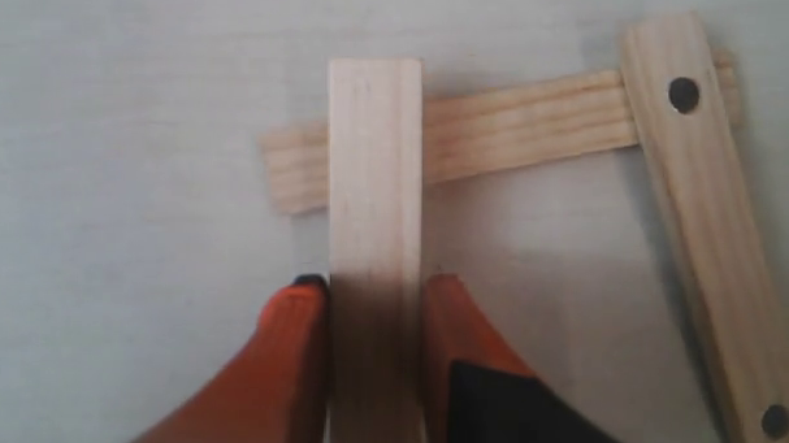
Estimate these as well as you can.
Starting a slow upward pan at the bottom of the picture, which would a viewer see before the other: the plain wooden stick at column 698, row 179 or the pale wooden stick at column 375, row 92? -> the plain wooden stick
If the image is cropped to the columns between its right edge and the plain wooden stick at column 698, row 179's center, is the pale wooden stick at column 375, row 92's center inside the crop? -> no
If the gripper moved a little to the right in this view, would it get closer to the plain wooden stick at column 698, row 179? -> yes
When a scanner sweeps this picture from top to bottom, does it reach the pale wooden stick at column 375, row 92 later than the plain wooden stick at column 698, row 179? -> no
